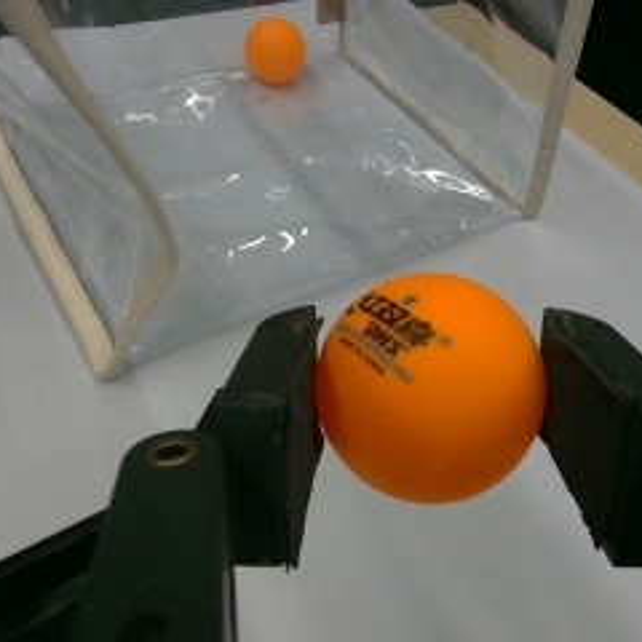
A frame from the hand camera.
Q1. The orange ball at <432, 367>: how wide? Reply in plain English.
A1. Best guess: 3.2 cm.

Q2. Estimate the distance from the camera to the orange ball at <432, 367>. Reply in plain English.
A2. Maybe 7.1 cm.

